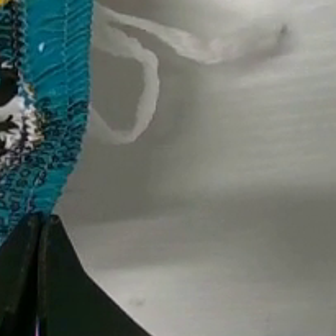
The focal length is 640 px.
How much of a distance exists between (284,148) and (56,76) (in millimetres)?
81

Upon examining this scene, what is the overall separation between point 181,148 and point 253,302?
62mm

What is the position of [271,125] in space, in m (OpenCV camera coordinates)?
(0.032, -0.014, 0.212)

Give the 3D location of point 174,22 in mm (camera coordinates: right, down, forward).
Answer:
(2, -46, 206)

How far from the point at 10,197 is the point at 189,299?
3.40 inches

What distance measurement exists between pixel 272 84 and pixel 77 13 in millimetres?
69

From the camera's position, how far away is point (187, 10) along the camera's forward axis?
8.04 inches

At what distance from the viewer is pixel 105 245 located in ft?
0.796

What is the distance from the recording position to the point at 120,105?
221mm

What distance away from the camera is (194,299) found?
0.242 m

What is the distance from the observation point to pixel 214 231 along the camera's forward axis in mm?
230

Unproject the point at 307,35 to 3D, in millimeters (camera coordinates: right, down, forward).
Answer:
(41, -40, 199)

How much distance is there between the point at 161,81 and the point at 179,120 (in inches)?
0.57

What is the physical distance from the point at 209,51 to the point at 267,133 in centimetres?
3.2

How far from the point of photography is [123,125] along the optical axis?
22.3 centimetres

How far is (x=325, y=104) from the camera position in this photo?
8.10 inches

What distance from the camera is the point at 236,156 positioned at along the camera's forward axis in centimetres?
21.8

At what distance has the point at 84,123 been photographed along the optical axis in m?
0.178
